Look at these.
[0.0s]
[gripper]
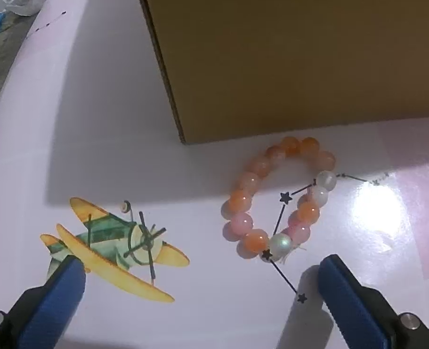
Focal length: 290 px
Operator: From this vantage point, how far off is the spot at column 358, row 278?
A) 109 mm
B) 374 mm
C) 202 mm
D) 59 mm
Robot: A) 109 mm
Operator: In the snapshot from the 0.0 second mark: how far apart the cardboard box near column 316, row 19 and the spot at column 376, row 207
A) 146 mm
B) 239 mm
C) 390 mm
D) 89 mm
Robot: D) 89 mm
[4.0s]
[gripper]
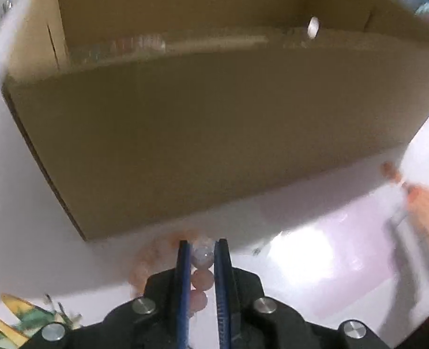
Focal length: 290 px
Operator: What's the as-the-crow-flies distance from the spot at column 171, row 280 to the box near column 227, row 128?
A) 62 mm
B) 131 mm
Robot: A) 62 mm
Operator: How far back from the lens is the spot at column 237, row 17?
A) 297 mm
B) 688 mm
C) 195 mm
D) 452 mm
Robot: A) 297 mm
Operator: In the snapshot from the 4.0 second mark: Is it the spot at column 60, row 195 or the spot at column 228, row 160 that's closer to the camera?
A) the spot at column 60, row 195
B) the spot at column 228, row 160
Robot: A) the spot at column 60, row 195
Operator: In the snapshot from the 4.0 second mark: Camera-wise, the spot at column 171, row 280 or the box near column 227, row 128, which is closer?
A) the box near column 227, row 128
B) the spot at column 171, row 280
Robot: B) the spot at column 171, row 280
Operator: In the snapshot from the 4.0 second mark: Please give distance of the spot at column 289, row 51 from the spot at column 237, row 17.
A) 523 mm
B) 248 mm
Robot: B) 248 mm
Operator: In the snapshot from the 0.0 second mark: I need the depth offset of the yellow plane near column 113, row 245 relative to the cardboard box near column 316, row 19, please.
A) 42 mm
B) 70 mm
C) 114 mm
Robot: A) 42 mm
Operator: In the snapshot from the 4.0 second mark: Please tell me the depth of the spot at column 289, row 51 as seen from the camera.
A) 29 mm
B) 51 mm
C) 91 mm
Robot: C) 91 mm
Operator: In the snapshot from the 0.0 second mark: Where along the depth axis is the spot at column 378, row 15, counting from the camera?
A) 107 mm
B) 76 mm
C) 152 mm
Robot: B) 76 mm
